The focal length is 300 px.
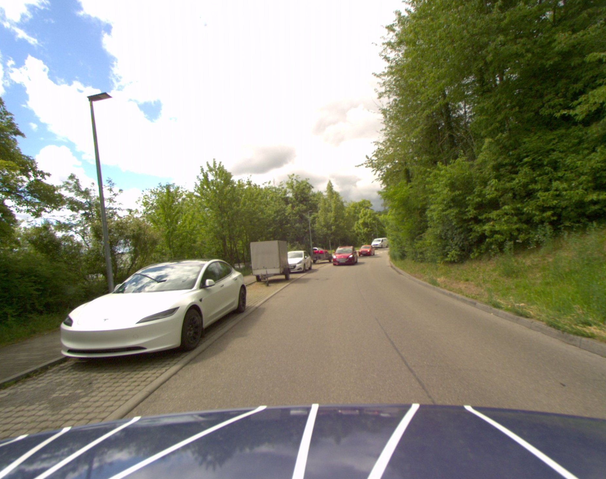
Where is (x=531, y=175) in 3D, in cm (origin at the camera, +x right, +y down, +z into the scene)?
(661, -182, 842)

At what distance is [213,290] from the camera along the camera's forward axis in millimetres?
5906

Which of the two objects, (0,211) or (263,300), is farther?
(263,300)

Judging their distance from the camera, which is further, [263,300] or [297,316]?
[263,300]

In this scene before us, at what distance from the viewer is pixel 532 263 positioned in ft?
25.8

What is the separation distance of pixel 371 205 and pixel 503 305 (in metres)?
66.8

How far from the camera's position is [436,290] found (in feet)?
32.6

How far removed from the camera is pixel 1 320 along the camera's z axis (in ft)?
21.2

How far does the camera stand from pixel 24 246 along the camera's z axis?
9220mm

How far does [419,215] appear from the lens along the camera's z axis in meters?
16.7

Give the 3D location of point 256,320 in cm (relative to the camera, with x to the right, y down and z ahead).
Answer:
(-114, 203, 740)

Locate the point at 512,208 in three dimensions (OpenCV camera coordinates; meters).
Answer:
(6.13, -0.88, 8.45)

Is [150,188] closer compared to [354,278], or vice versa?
[354,278]

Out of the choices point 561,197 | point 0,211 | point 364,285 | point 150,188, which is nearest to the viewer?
point 0,211

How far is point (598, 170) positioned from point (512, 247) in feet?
8.03

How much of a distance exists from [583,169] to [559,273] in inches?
107

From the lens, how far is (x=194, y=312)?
4.97 m

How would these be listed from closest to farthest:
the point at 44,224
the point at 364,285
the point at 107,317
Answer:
the point at 107,317, the point at 44,224, the point at 364,285

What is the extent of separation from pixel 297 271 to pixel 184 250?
6756 mm

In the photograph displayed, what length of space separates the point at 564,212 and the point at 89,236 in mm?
15164

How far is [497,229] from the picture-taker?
350 inches

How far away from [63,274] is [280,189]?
31.7 m

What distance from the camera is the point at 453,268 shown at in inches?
448
